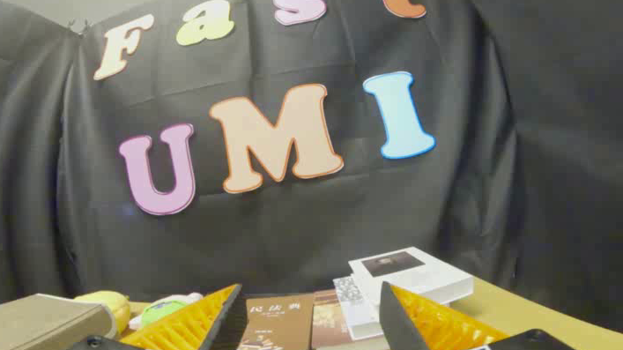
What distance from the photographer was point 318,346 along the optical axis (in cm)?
36.4

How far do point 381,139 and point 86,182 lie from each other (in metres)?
1.13

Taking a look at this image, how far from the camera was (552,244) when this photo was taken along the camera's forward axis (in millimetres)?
665

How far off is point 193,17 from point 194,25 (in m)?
0.06

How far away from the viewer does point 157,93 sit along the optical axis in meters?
0.95

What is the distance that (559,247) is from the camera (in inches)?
25.17

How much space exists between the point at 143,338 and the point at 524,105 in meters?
1.09

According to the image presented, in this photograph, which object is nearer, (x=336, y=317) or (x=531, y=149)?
(x=336, y=317)

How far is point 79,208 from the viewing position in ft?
2.83

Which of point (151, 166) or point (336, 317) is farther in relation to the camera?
point (151, 166)

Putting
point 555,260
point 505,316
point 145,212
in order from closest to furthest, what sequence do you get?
point 505,316 < point 555,260 < point 145,212

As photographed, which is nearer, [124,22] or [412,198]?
[412,198]

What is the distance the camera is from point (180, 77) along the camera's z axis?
948 millimetres

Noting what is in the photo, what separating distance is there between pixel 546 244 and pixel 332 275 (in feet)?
2.39

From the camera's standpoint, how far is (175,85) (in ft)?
3.10

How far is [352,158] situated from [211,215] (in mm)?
488

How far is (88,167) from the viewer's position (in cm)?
90.5

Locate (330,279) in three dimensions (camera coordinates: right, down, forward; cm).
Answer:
(5.5, 36.8, 83.9)

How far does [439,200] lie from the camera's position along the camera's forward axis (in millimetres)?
819

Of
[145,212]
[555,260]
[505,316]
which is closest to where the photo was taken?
[505,316]

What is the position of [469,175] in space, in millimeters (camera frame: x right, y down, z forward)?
(509, -1, 838)

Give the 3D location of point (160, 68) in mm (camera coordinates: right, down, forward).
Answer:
(-598, -483, 961)

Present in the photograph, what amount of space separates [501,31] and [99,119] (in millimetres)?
1618
